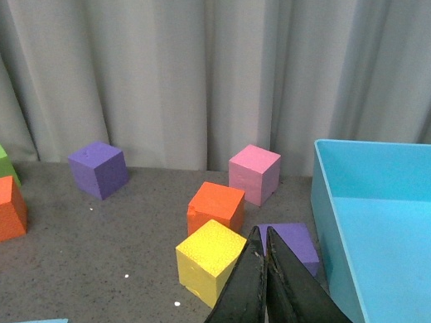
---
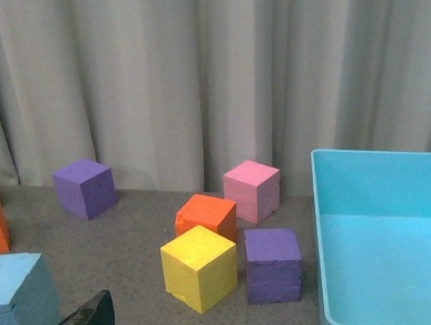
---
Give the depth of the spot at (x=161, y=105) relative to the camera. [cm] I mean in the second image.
65.9cm
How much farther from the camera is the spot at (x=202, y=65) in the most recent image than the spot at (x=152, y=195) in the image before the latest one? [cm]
13.8cm
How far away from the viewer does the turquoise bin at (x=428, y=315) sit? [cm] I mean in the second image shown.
44.2cm
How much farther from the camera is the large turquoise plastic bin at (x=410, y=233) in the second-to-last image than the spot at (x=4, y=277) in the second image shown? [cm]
8.5cm
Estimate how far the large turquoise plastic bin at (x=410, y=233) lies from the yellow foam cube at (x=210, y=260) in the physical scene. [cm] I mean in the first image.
30.0cm
